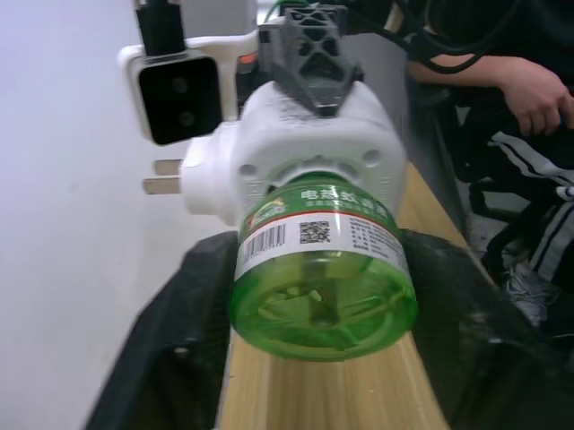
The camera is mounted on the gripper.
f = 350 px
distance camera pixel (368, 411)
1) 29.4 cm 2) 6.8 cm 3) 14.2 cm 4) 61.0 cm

1) 29.4 cm

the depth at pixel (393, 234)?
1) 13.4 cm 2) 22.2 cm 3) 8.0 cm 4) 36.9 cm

3) 8.0 cm

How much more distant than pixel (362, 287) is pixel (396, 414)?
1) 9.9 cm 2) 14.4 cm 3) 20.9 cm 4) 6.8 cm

3) 20.9 cm

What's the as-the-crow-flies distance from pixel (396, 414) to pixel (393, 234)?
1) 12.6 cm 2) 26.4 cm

2) 26.4 cm

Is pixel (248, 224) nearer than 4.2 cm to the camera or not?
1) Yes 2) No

2) No

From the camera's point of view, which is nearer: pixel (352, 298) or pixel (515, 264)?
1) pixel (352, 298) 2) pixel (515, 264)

1) pixel (352, 298)

